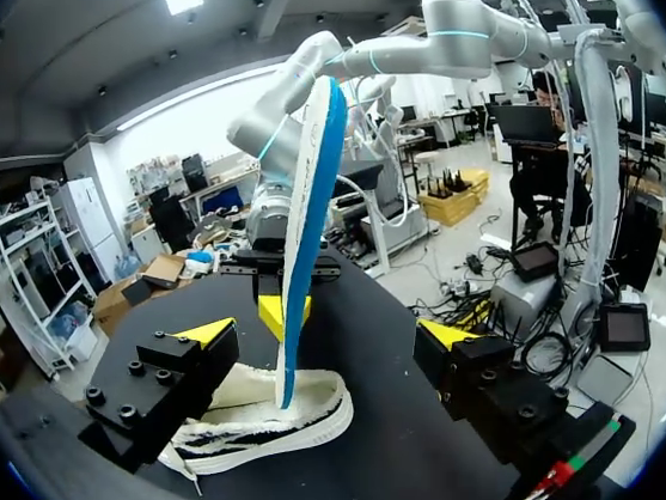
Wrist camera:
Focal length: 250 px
Seen from the camera, the shoe at (x=263, y=418) lies at a depth of 0.24 m.
The actual distance between the point at (x=420, y=316) and the shoe at (x=263, y=418) is close to 1.21 m.
The point at (x=245, y=58) and the point at (x=480, y=172) are 4.02 m apart.
The distance from the camera to the point at (x=511, y=164) comes out to 2.96 m.
As far as I can tell, the point at (x=420, y=316) is 1.30 m from the camera.
The straight-line distance between the point at (x=445, y=281) and the point at (x=212, y=61) is 4.58 m.
The direct distance between the point at (x=525, y=324) and the point at (x=511, y=164) works out to 3.32 m.
Of the point at (x=480, y=172) and the point at (x=212, y=61), nearest the camera position is the point at (x=480, y=172).
